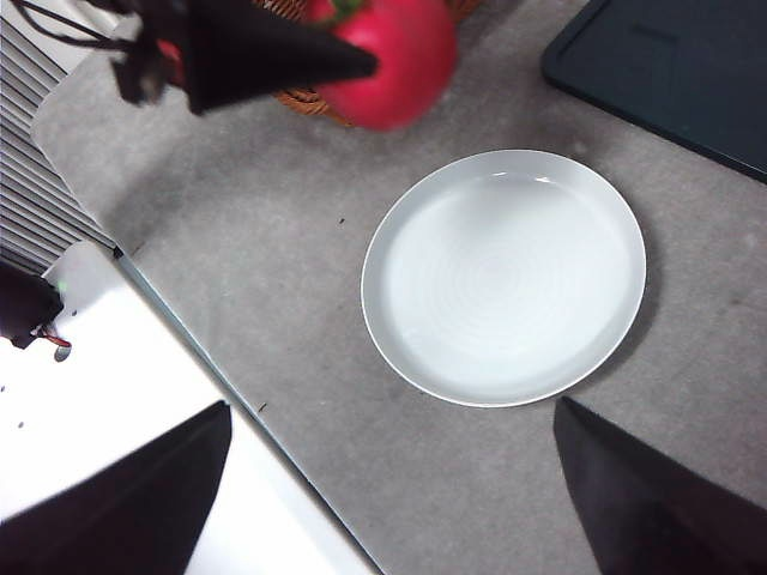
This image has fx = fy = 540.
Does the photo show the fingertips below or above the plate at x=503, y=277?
Below
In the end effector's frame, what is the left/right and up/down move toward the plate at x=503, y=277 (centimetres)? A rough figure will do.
right by 7; down by 5
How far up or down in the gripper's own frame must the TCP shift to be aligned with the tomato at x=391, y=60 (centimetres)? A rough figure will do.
up by 8
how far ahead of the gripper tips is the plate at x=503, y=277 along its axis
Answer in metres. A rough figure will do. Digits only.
0.24
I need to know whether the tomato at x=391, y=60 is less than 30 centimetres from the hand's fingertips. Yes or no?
Yes
